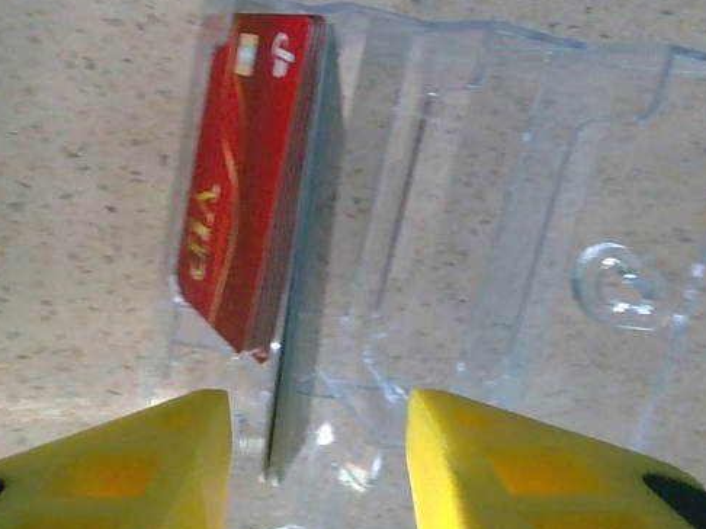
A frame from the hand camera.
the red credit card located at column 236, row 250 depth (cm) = 15.0
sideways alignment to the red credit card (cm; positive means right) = -2.1
